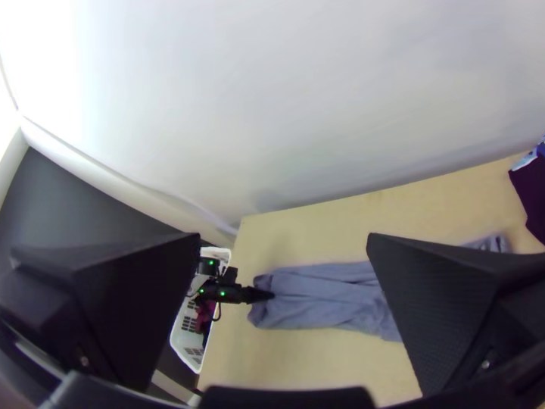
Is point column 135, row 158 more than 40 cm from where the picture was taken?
yes
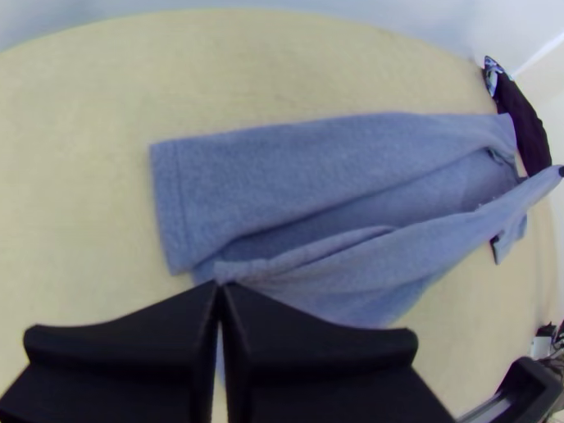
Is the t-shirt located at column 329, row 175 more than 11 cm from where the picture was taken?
yes
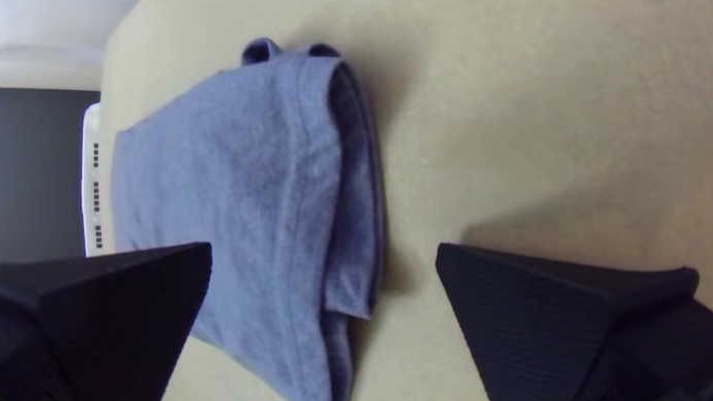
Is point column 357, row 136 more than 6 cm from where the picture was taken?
yes
